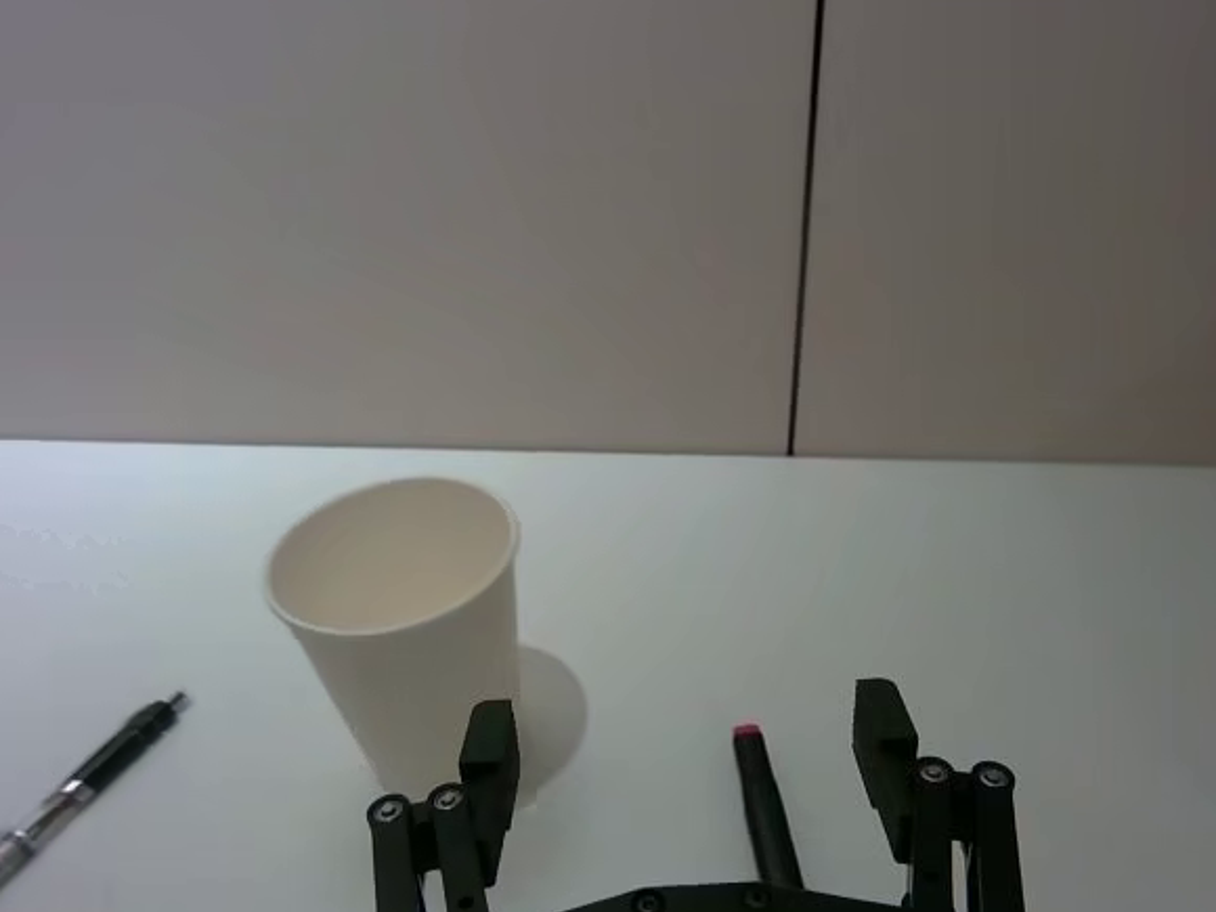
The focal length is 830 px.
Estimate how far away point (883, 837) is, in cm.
32.8
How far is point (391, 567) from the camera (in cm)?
34.2
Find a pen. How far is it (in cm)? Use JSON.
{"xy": [95, 770], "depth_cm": 34.7}
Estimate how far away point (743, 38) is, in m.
0.401
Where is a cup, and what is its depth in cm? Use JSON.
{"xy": [393, 588], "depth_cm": 34.6}
